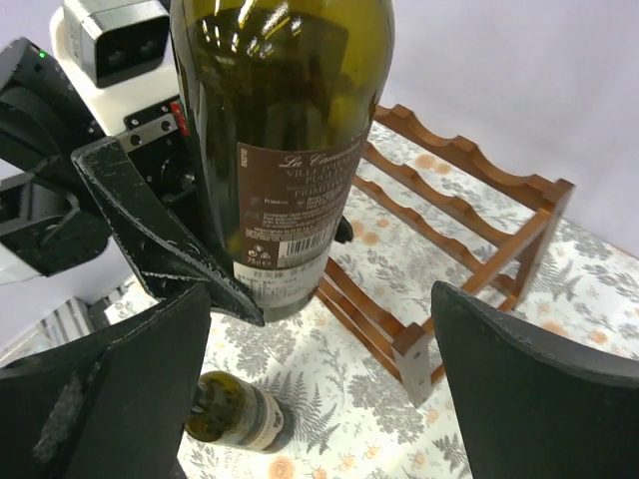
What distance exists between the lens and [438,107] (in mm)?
687

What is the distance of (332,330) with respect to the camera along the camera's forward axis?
63.5cm

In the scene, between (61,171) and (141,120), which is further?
(61,171)

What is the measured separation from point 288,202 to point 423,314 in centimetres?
50.8

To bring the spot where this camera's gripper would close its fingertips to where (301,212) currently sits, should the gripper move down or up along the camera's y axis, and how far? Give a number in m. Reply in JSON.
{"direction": "up", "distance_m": 0.032}

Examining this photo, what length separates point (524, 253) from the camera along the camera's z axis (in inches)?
17.99

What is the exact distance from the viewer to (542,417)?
0.074 meters

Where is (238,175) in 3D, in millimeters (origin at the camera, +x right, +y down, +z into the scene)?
(-31, -25, 142)

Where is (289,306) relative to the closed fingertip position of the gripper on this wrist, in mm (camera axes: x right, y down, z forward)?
(-18, 18, 82)

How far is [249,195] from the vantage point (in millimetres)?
148

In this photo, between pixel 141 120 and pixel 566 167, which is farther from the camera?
pixel 566 167

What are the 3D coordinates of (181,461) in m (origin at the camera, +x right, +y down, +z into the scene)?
(-0.215, 0.330, 0.586)

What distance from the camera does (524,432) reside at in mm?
81

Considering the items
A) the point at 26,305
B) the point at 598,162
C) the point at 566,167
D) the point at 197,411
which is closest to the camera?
the point at 197,411

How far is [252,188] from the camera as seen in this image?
14.5cm

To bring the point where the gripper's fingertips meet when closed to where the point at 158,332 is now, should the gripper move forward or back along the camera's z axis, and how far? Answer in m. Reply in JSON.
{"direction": "back", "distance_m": 0.047}

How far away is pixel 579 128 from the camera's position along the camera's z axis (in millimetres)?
500

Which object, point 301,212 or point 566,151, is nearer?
point 301,212

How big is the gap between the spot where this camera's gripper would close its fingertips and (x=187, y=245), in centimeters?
8.8

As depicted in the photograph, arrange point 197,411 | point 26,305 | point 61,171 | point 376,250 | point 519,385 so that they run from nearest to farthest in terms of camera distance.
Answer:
1. point 519,385
2. point 61,171
3. point 197,411
4. point 376,250
5. point 26,305

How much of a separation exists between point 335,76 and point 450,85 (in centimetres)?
58.7

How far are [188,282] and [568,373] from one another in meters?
0.189

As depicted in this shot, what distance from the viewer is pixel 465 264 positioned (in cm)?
62.8

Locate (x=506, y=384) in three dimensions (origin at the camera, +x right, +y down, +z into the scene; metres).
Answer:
(0.042, 0.032, 0.088)

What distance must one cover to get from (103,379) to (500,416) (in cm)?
8.8

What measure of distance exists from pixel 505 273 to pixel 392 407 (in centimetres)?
27.2

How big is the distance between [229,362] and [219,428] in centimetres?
25.3
